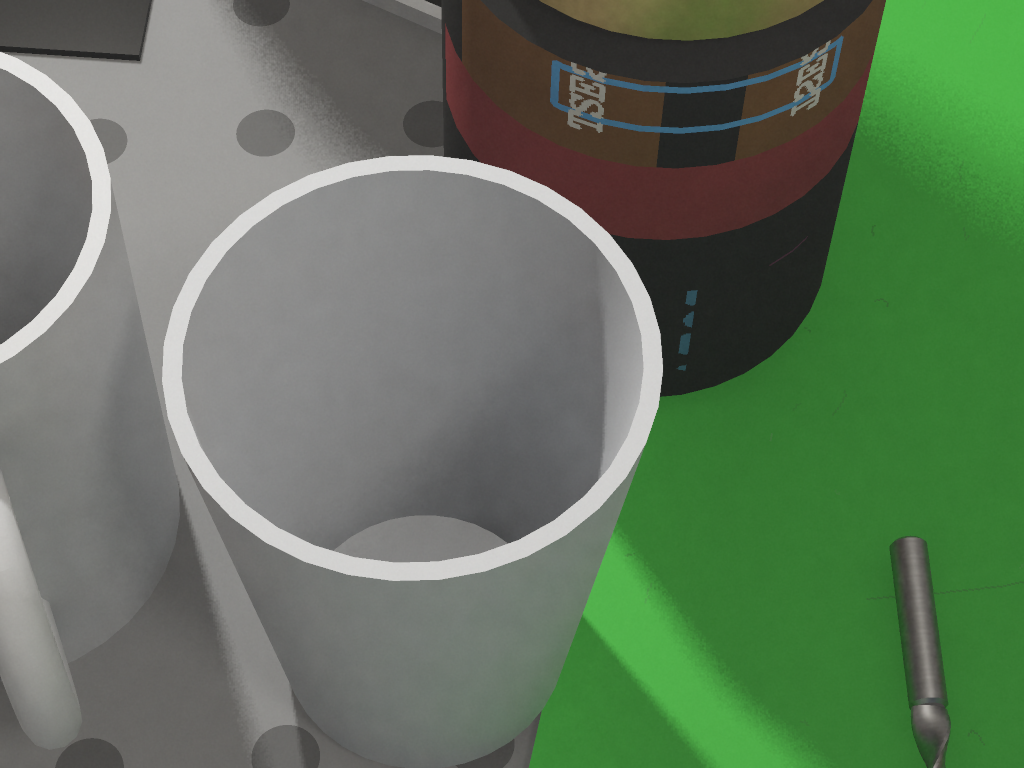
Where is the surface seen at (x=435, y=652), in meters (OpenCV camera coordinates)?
(-0.012, 0.043, 0.377)

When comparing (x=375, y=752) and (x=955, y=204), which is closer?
(x=375, y=752)

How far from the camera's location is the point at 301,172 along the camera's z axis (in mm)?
513

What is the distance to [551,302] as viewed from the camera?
0.398 meters

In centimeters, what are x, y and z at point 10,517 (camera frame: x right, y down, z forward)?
(-7.8, 2.1, 36.9)

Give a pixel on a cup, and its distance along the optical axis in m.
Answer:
(415, 438), 0.442 m

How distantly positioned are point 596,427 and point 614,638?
0.218ft

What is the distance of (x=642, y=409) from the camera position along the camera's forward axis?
1.187 ft

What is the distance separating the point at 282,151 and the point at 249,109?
0.55 inches

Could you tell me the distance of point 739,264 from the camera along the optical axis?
43.9 centimetres

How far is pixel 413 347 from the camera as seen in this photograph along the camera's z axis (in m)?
0.421

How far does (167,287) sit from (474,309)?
109 millimetres

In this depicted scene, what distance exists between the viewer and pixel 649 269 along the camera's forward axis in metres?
0.435

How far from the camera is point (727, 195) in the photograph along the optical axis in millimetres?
418

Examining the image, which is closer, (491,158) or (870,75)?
(491,158)

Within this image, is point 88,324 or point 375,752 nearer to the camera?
point 88,324

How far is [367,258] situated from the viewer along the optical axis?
1.313 feet

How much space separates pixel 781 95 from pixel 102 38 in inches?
7.55
